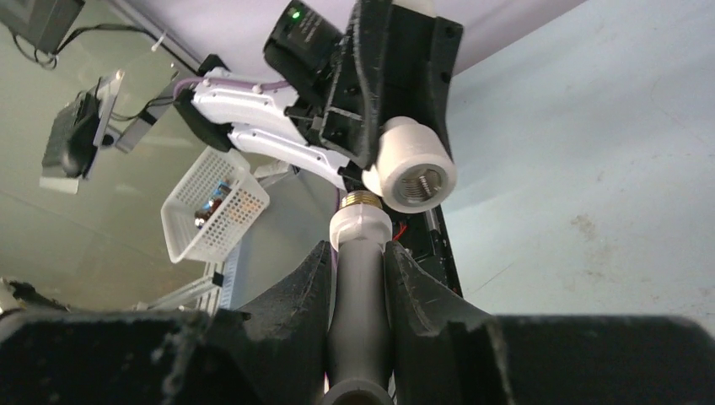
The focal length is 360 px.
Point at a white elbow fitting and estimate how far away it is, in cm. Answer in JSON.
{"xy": [411, 176], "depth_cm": 17.5}
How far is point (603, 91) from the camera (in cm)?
50.6
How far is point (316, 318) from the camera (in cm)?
9.5
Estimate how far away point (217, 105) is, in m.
0.468
